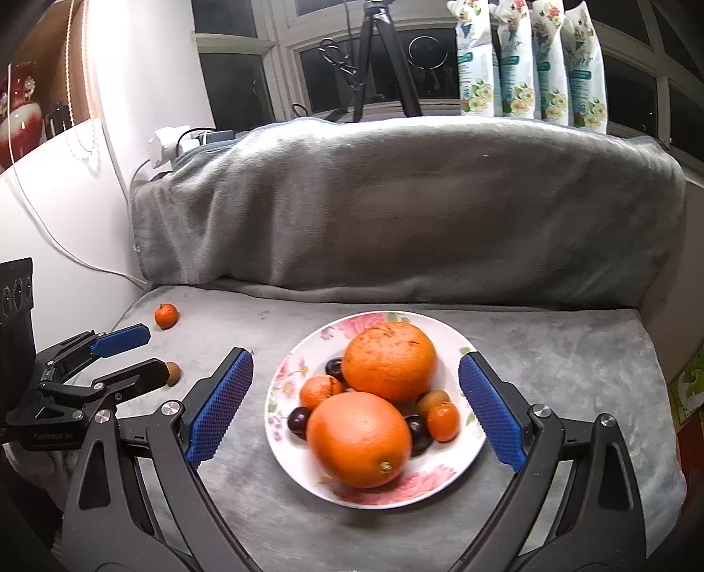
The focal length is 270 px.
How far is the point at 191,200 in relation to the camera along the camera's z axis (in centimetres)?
29.9

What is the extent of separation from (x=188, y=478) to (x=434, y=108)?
1.037 meters

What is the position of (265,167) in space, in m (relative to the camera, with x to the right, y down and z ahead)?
(-0.095, -0.118, 0.262)

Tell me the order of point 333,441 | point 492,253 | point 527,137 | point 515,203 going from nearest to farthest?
point 333,441, point 527,137, point 515,203, point 492,253

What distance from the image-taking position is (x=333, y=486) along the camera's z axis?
0.468 ft

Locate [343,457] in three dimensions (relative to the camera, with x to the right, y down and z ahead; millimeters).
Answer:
(-6, 101, 128)

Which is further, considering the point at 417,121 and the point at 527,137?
the point at 417,121

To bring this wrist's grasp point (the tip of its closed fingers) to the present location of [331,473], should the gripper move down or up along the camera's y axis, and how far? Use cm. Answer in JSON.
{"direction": "down", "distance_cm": 8.2}

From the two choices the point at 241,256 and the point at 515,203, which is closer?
the point at 515,203

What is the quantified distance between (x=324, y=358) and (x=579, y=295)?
11.40 inches

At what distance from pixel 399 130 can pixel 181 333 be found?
0.380 meters

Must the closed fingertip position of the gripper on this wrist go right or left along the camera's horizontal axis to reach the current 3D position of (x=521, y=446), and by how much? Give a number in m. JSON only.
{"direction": "right", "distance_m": 0.048}

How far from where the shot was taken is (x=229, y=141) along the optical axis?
29.6 cm

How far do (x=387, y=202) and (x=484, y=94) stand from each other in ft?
0.804

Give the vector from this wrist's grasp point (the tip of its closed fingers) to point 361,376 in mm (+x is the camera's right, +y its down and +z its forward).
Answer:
(4, 34, 55)

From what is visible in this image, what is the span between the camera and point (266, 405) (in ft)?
0.649

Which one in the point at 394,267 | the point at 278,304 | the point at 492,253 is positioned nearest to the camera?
the point at 492,253

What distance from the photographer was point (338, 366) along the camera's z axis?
0.736 ft

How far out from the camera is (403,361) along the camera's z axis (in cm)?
18.0

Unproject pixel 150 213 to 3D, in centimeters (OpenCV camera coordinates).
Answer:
(-36.4, -11.4, 37.3)

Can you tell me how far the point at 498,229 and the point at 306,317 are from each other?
0.764 ft

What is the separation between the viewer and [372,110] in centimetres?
88.4

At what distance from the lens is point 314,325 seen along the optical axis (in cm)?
30.6

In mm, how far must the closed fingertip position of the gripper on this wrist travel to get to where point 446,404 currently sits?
91

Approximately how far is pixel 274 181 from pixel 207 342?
0.717 ft

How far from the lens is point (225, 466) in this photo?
0.579ft

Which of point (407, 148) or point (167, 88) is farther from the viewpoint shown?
point (167, 88)
